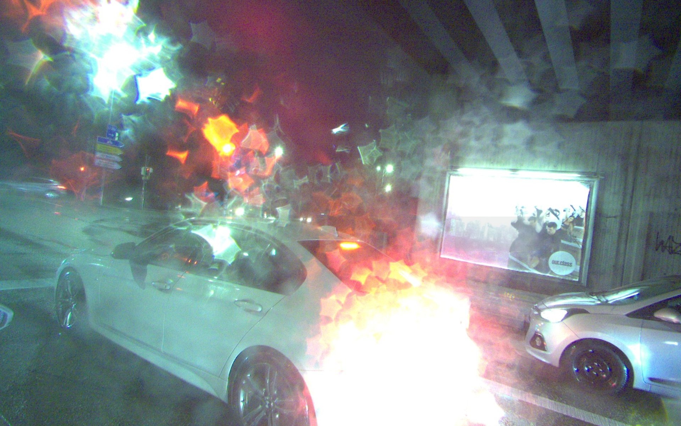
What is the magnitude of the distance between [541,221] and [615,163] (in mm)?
2176

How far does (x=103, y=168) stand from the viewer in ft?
80.0

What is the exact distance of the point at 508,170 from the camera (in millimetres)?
9494

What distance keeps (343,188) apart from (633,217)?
6033 centimetres

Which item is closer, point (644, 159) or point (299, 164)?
point (644, 159)

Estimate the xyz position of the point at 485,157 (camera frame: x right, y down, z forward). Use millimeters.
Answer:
(4274, -1856, 10446)

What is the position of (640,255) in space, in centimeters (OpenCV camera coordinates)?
(733, 78, 860)

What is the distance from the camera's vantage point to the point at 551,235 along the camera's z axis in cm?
942

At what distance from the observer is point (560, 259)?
367 inches

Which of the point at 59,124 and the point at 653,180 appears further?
the point at 59,124

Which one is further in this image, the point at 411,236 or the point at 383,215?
the point at 383,215

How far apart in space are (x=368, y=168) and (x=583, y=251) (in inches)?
1168

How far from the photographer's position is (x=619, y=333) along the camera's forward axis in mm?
3836

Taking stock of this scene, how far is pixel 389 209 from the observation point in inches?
649

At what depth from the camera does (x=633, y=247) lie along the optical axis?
871cm

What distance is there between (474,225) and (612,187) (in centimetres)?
344

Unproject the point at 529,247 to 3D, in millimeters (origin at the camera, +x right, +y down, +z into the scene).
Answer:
(5181, 659, 9661)

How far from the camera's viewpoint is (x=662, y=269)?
839 cm

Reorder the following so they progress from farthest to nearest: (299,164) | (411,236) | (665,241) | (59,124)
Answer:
(59,124), (299,164), (411,236), (665,241)

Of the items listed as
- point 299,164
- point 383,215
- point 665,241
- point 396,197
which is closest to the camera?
point 665,241

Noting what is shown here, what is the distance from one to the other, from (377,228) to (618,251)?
828cm

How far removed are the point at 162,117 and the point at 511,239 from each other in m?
58.7

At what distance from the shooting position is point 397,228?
14.6 metres
